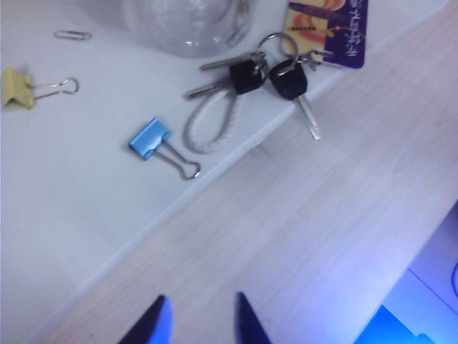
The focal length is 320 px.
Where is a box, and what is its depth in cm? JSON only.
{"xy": [187, 28], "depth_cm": 25.8}
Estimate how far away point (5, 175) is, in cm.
20.4
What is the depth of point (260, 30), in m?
0.266
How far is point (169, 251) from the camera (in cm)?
25.4
